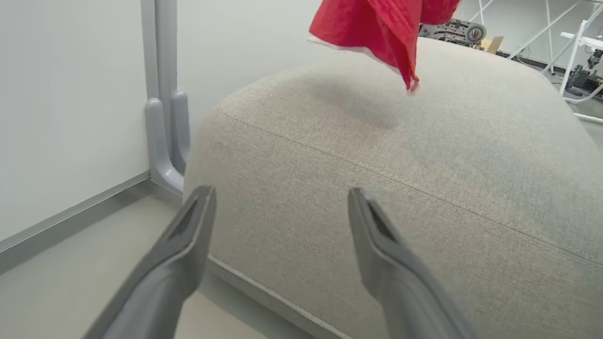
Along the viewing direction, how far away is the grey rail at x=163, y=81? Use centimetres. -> 64.0
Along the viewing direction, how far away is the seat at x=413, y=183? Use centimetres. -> 34.0
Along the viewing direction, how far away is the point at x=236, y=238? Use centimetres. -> 42.8
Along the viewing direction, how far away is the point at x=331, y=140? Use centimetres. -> 37.5
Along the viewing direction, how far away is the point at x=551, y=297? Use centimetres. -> 29.9
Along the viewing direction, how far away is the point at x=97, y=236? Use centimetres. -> 59.7
